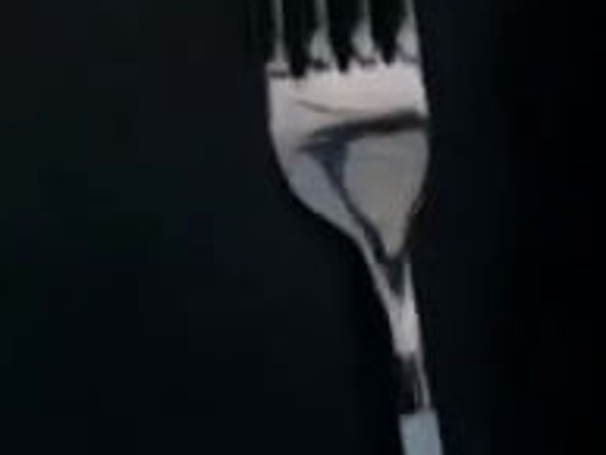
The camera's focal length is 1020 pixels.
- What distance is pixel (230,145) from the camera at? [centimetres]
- 12.6 centimeters
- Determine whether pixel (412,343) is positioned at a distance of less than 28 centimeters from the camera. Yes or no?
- yes
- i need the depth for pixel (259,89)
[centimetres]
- 12.7 centimeters
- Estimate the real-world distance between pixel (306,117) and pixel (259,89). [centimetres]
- 0.7 centimeters
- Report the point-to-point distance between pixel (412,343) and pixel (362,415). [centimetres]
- 1.1 centimeters
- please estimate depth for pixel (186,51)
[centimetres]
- 12.5 centimeters
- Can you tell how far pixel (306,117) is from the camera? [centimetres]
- 12.7 centimeters
